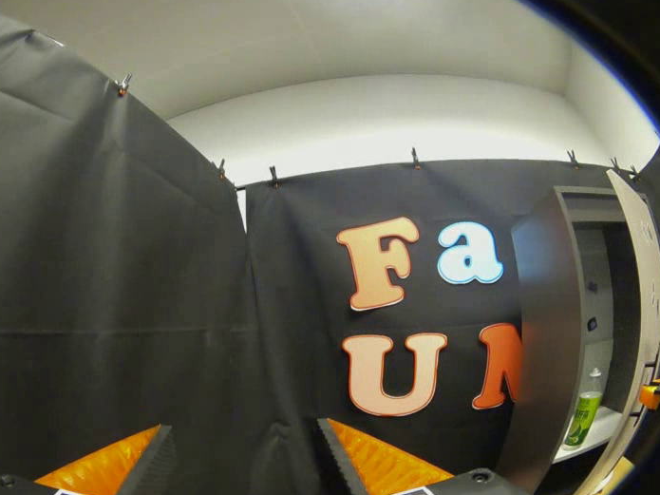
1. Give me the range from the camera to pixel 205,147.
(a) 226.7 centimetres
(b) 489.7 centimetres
(a)
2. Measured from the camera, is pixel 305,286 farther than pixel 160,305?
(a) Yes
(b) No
(a)
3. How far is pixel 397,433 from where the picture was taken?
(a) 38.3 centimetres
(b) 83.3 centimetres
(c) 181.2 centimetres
(b)
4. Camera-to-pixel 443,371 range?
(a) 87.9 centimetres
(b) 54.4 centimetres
(a)
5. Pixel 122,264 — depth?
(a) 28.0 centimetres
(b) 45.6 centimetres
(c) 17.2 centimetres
(b)
